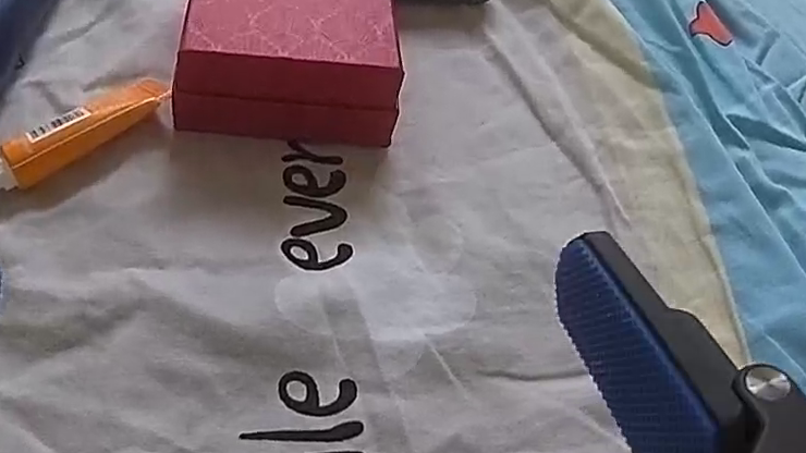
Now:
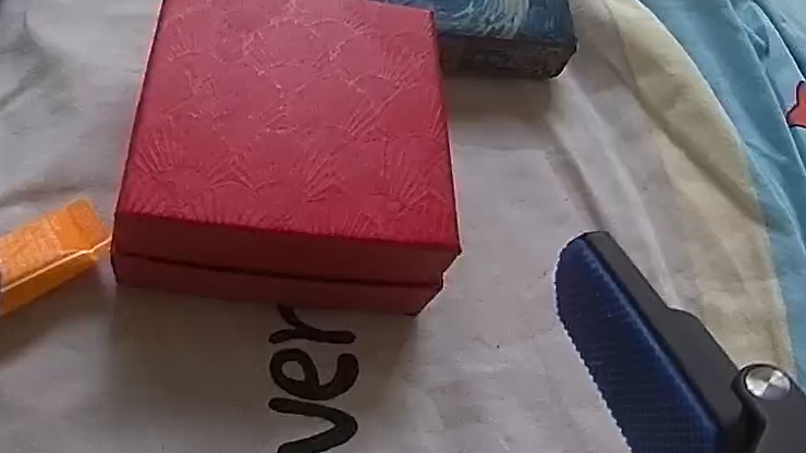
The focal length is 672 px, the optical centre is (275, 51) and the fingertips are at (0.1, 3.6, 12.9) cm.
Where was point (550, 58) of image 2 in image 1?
out of view
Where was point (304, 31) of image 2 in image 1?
out of view
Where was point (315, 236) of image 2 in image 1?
[309, 63]
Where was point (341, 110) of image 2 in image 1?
out of view
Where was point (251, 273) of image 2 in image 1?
[267, 100]
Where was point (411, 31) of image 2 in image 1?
out of view
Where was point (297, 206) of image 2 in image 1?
[296, 48]
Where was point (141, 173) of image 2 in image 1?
[192, 34]
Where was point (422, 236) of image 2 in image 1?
[379, 63]
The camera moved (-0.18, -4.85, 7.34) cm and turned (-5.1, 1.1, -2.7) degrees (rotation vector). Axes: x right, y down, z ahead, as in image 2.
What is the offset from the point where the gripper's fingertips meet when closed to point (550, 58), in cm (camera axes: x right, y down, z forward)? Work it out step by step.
Same point in image 1: out of view, so can't triangulate
Estimated depth ≈ 18.4 cm
Right of the camera ≈ 8.0 cm
Down from the camera ≈ 0.2 cm
From the fingertips = (right, down, depth) - fingertips = (8.0, 0.2, 18.4) - (0.1, 3.6, 12.9) = (7.9, -3.4, 5.5) cm
Between the fingers? no
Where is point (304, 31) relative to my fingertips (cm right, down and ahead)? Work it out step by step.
Same point in image 1: out of view, so can't triangulate
Estimated depth ≈ 15.4 cm
Right of the camera = (x - centre x) · depth / focal length = (304 - 275) · 15.4 / 672 = 0.7 cm
Down from the camera = (y - centre y) · depth / focal length = (31 - 51) · 15.4 / 672 = -0.5 cm
From the fingertips = (right, down, depth) - fingertips = (0.7, -0.5, 15.4) - (0.1, 3.6, 12.9) = (0.6, -4.1, 2.5) cm
Between the fingers? no
